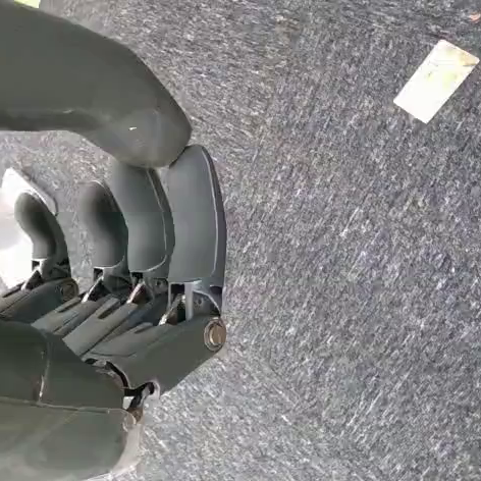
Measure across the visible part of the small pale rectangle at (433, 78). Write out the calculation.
Actual span ≈ 5.4 cm
Endpoints: (418, 67), (452, 93)
Span in the image = √((452 - 418)² + (93 - 67)²) = 43 px
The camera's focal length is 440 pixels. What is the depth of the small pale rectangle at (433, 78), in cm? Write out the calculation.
Depth = focal length × actual span / span in the image = 440 × 5.4 / 43 = 55.3 cm
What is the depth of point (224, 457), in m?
0.778
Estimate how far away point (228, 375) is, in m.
0.769
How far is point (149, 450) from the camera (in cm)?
90.6
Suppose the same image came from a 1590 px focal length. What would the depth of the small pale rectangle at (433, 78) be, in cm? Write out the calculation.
Depth = focal length × actual span / span in the image = 1590 × 5.4 / 43 = 199.7 cm
